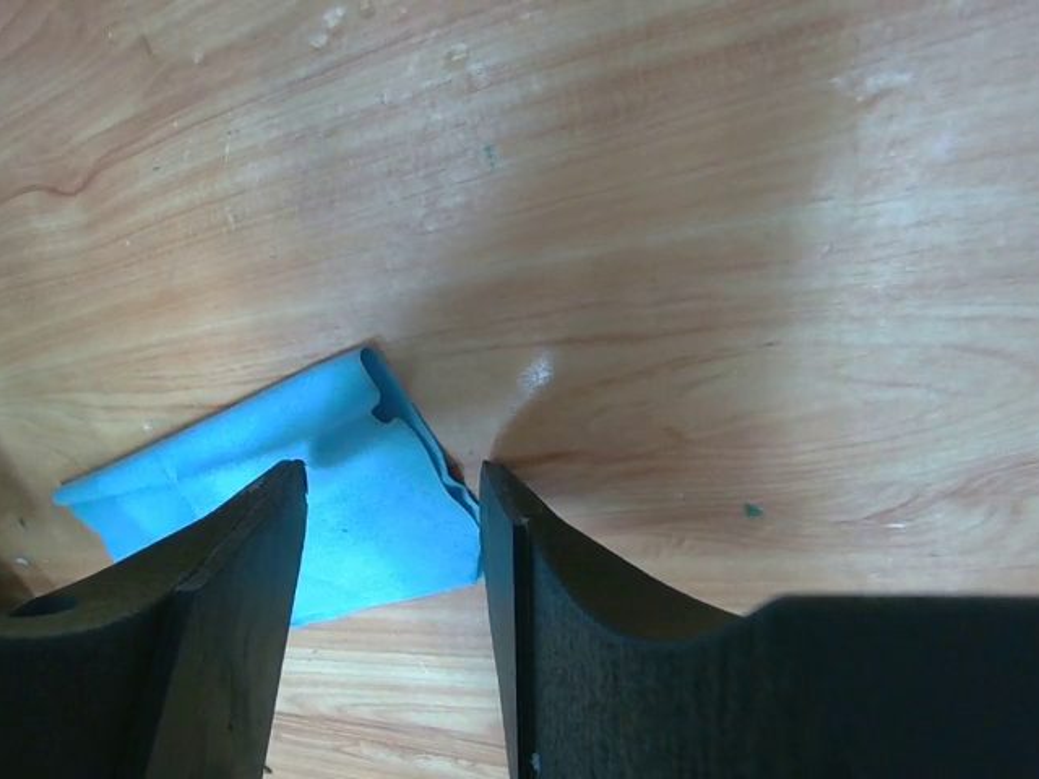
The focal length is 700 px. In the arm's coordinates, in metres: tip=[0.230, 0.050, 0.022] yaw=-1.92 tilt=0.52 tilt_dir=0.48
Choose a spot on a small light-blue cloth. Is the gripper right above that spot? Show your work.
Small light-blue cloth: pixel (336, 421)
Spot straight below the gripper: (406, 456)
Offset right in the picture ≈ -0.016 m
Offset up in the picture ≈ 0.007 m
Picture right, in the arm's axes = (cos(yaw), sin(yaw)) = (cos(-1.92), sin(-1.92)) = (-0.342, -0.940)
Picture up, in the arm's axes = (-sin(yaw), cos(yaw)) = (0.940, -0.342)
Move = offset right × picture right + offset up × picture up = -0.016 × (-0.342, -0.940) + 0.007 × (0.940, -0.342) = (0.012, 0.013) m
Goal = tip + move = (0.230, 0.050) + (0.012, 0.013) = (0.242, 0.063) m
Length of the move = √(0.012² + 0.013²) = 0.018 m
Lined up (within 0.02 m)? 0.018 < 0.02, so yes
